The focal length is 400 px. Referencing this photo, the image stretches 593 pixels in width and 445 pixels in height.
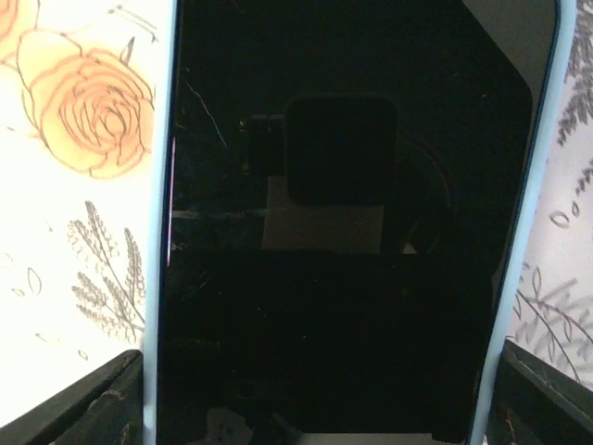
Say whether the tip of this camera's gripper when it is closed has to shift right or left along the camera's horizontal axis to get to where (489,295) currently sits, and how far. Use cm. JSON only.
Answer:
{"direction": "right", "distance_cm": 3.8}

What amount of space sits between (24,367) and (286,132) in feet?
0.279

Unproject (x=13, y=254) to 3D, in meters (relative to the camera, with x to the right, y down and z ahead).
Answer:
(-0.065, 0.007, 0.093)

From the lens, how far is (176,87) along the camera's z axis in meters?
0.084

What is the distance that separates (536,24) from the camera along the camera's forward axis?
0.082 m

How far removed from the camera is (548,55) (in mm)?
83

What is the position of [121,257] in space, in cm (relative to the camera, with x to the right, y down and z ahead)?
(-4.1, 0.8, 9.3)

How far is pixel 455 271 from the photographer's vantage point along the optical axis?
0.086m

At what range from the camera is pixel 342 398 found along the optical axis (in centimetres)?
8.9

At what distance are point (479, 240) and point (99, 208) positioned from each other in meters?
0.085

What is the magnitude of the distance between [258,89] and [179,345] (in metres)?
0.058

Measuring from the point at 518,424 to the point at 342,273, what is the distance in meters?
0.048

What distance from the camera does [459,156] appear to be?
8.4 centimetres

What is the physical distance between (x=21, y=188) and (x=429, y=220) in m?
0.091

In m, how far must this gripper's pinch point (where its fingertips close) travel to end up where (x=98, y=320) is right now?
0.053

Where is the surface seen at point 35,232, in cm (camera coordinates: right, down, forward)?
(-6.0, 0.2, 9.2)

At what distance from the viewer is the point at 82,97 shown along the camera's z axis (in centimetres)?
8.7

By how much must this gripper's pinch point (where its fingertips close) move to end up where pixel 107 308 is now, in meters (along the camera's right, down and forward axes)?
(-0.050, -0.014, 0.000)

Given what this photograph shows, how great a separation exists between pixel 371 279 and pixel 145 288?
52 millimetres

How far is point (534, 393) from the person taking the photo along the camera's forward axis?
72 millimetres

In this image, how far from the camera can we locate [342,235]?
0.086m
